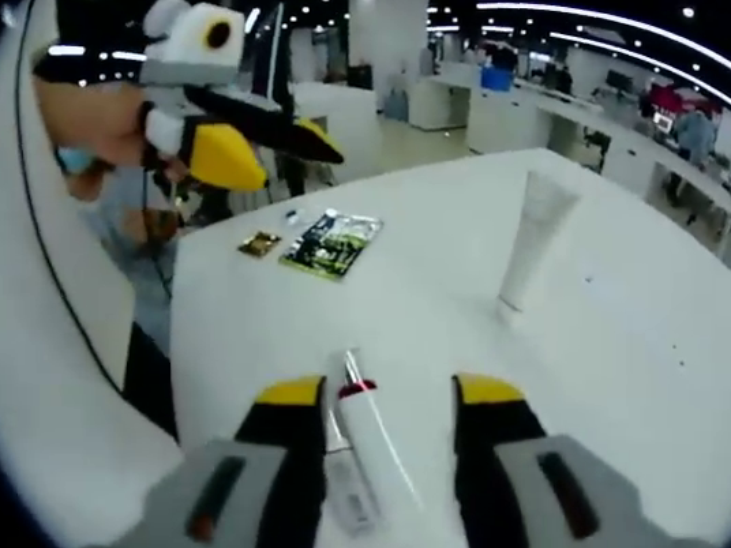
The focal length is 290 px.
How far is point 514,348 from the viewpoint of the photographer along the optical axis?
11.46 inches

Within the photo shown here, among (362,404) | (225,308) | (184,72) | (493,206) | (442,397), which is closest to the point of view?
(184,72)

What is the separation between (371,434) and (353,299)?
0.183 meters

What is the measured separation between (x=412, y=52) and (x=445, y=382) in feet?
14.481

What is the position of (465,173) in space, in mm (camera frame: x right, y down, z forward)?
(245, -246, 641)

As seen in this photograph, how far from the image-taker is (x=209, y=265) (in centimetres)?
43.4

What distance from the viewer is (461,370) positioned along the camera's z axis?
0.923 feet

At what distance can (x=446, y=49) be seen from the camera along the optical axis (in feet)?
12.681

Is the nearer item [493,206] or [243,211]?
[493,206]

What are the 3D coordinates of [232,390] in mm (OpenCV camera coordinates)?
(-149, 131, 274)

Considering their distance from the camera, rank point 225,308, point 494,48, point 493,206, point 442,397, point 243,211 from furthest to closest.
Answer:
point 494,48, point 243,211, point 493,206, point 225,308, point 442,397

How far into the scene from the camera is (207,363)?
0.299 meters

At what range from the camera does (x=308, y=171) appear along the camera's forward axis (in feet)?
6.929

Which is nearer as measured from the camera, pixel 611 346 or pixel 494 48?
pixel 611 346

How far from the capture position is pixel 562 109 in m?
1.852

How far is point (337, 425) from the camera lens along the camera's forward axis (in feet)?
0.763

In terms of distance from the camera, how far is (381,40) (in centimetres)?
327.0

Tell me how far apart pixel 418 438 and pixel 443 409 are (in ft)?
0.129

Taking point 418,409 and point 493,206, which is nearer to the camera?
point 418,409

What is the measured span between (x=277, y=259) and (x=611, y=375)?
50.0cm

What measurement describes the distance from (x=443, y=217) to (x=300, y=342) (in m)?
0.334

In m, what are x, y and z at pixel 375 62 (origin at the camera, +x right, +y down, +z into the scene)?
(0.086, -3.233, 3.500)

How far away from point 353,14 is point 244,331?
5.136 metres
